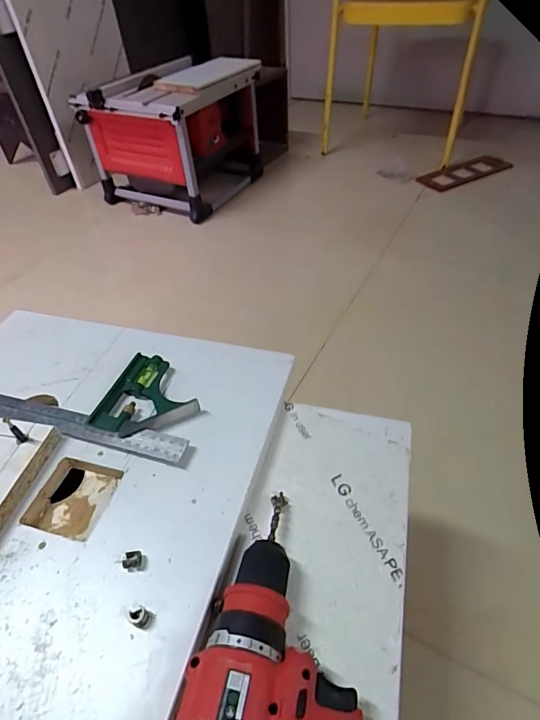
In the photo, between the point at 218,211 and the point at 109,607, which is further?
the point at 218,211

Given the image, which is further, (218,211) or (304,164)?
(304,164)

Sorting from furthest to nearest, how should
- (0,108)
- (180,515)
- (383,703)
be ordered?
(0,108)
(180,515)
(383,703)

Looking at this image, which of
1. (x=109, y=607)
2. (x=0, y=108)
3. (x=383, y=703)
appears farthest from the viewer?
(x=0, y=108)

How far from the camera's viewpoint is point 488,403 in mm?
1073

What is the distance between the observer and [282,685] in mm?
252

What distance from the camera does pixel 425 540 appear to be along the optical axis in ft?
1.80

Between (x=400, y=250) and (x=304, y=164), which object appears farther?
(x=304, y=164)

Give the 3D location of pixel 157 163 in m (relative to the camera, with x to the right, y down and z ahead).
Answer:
(-0.294, -0.512, 1.109)

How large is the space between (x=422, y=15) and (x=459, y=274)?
2.909ft

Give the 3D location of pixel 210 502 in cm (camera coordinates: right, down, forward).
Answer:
(-5.1, 12.2, 36.4)

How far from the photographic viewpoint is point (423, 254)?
1150 mm

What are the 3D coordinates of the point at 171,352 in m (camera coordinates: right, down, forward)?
(-0.111, -0.009, 0.482)

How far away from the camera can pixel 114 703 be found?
10.64 inches

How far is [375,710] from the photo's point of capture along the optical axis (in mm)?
273

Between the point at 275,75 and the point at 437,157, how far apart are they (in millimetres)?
604

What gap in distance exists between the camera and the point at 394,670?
28.9 centimetres

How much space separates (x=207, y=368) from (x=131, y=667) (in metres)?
0.27

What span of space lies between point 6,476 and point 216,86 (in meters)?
1.09

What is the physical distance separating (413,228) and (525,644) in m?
1.00

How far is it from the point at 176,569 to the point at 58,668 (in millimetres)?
93

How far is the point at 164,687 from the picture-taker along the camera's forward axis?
0.27m

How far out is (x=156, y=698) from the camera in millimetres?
271
